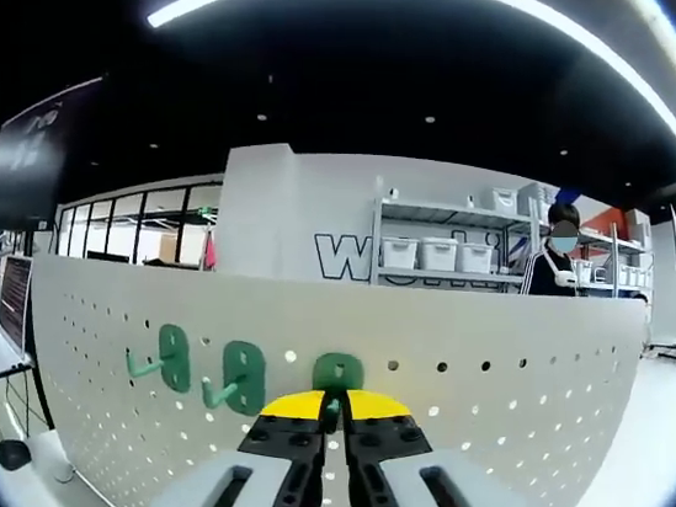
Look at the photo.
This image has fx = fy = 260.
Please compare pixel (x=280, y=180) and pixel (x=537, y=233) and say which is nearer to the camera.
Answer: pixel (x=537, y=233)
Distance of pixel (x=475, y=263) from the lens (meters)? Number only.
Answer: 1.98
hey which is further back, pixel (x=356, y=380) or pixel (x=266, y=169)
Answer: pixel (x=266, y=169)
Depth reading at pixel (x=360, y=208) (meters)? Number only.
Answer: 2.60
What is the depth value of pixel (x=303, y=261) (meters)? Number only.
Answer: 2.57
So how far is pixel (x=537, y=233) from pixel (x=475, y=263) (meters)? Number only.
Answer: 0.70
